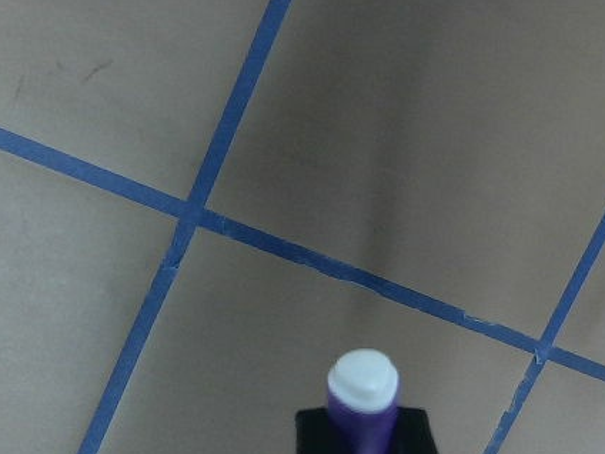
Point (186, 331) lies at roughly 0.37 m from the camera.
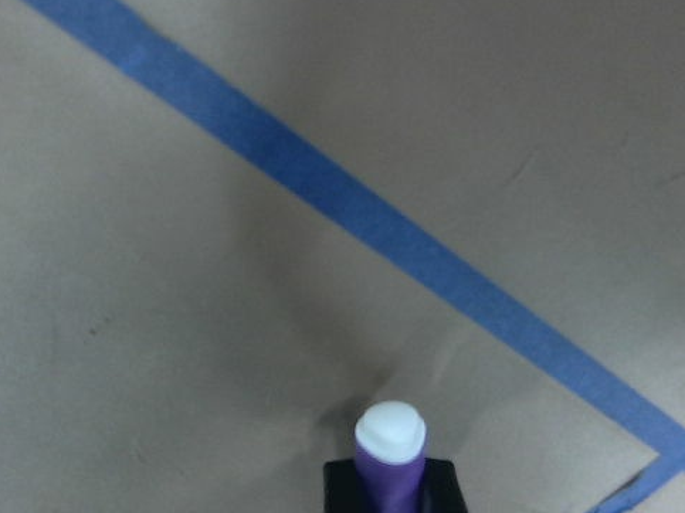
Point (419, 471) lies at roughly 0.14 m from the camera.
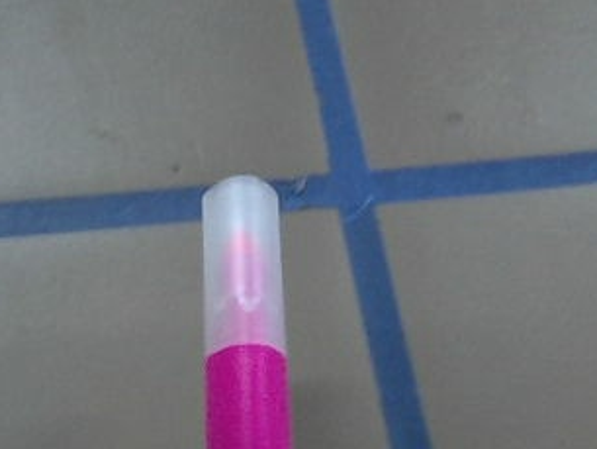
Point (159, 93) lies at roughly 0.25 m from the camera.
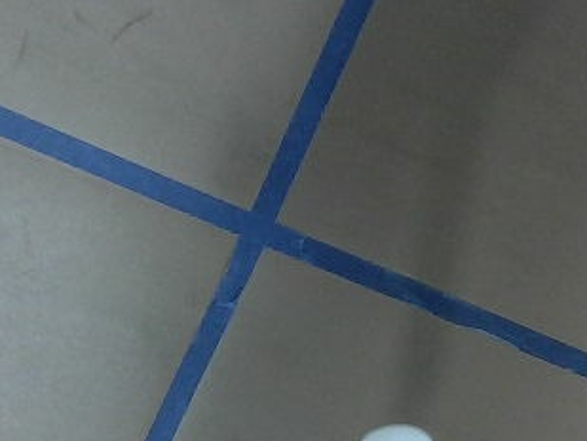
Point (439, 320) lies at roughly 0.35 m from the camera.
